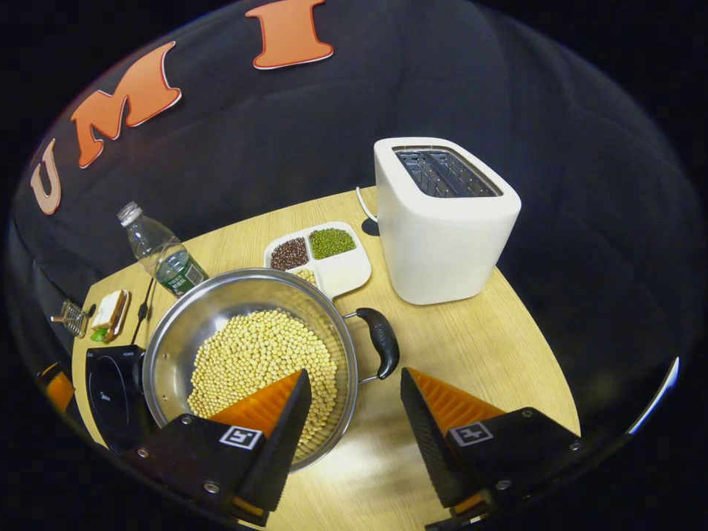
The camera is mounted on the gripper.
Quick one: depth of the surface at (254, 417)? 8.0 cm
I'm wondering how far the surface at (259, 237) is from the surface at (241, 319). 21.6 cm
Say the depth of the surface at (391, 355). 22.4 cm
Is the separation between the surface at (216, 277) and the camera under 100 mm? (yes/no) No
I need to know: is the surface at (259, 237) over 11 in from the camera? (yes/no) Yes
